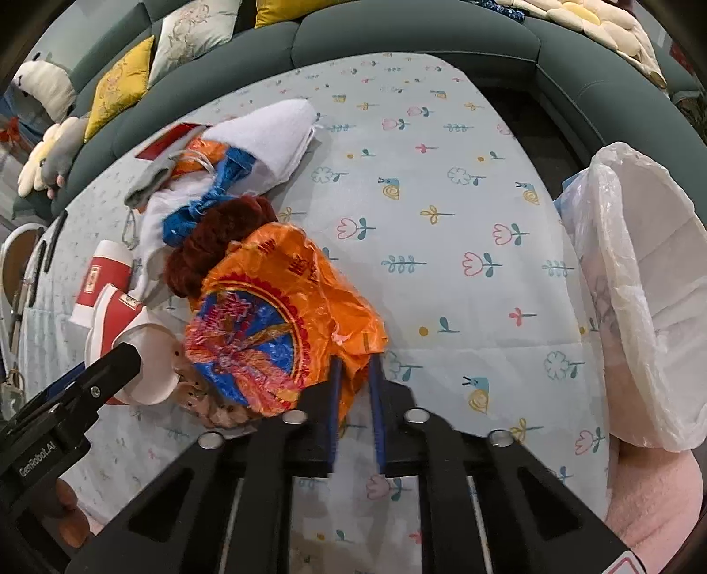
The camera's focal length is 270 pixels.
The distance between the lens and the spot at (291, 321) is 13.2cm.
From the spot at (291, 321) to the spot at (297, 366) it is 2.3cm.
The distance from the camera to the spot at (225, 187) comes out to 15.8cm.
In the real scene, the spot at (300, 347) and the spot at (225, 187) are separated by 11.8cm, point to point.
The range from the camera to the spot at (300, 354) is 13.0cm.
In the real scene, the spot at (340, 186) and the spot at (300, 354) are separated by 11.7cm, point to point.
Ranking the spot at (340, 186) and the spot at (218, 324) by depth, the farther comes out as the spot at (340, 186).
